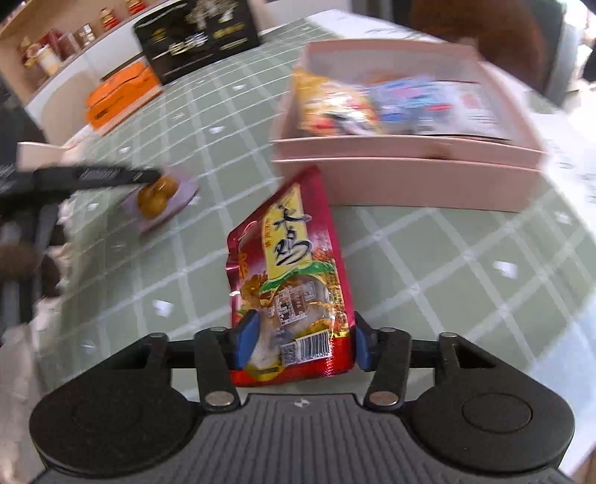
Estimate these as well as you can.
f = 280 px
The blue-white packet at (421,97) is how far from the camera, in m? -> Roughly 0.196 metres.
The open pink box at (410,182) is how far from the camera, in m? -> Roughly 0.171 metres.
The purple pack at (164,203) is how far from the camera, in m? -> Roughly 0.237 metres.
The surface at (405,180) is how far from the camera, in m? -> Roughly 0.169 metres.
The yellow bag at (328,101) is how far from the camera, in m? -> Roughly 0.178 metres.
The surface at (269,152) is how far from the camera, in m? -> Roughly 0.258 metres.
